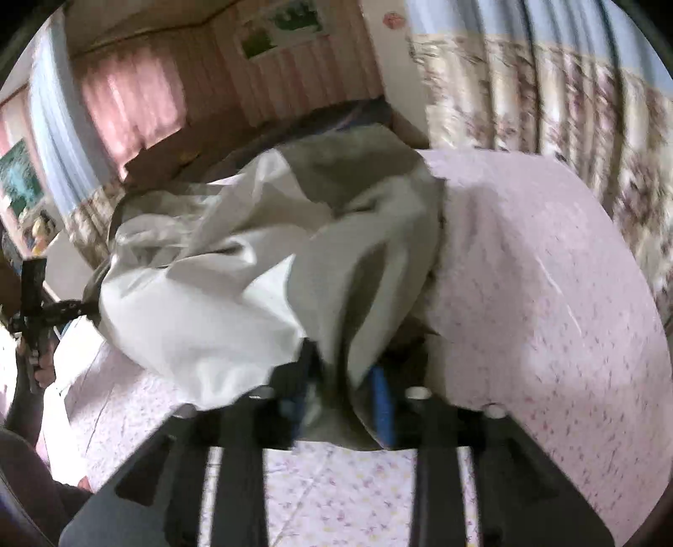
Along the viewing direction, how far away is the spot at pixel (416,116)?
2.080 m

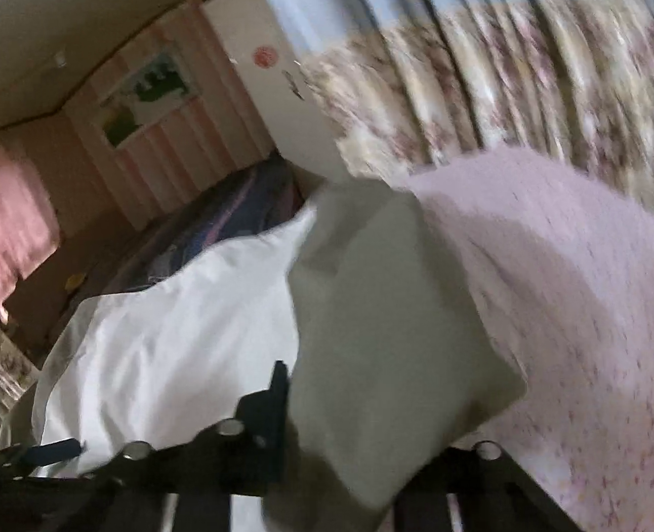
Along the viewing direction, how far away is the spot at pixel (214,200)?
2.249 m

